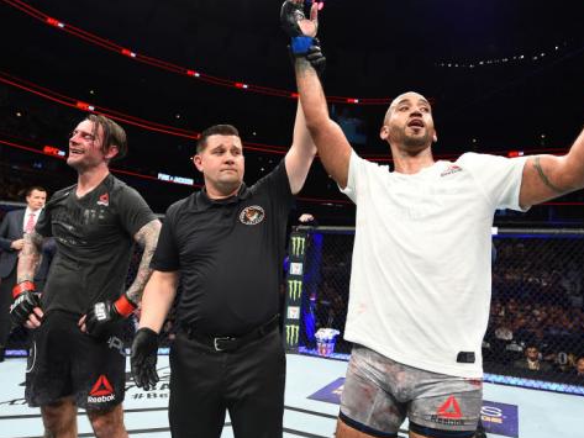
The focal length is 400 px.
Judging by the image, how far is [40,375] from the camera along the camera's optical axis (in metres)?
1.75

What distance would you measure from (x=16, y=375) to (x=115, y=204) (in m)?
3.21

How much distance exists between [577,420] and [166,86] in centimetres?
1748

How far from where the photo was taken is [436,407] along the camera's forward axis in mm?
1103

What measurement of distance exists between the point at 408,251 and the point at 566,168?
0.50 m

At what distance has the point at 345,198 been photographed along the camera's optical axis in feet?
61.1

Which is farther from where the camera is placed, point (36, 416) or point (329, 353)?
point (329, 353)

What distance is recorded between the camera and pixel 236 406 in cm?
141

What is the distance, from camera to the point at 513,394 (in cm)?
393

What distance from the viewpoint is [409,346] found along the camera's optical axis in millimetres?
1189

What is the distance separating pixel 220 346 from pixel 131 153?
57.9ft

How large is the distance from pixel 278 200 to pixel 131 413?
2350 millimetres

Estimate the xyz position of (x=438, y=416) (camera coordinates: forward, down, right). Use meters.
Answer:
(1.10, 0.56, 0.41)

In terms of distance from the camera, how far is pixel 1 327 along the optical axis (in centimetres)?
453

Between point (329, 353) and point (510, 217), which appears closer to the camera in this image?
point (329, 353)

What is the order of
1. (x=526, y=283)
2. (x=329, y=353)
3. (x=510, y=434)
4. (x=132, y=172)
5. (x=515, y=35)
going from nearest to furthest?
(x=510, y=434), (x=329, y=353), (x=526, y=283), (x=515, y=35), (x=132, y=172)

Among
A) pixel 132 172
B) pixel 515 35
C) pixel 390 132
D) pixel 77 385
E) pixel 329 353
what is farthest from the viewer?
pixel 132 172

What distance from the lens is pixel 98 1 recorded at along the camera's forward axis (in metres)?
14.3

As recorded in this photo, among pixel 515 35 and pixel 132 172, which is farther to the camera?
pixel 132 172

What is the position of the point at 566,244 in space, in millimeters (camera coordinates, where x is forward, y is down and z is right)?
(10896, 740, 7799)

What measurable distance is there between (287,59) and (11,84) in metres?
9.67

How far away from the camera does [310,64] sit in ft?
4.86

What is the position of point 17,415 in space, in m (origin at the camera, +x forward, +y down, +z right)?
(3.04, 1.41, -1.95)
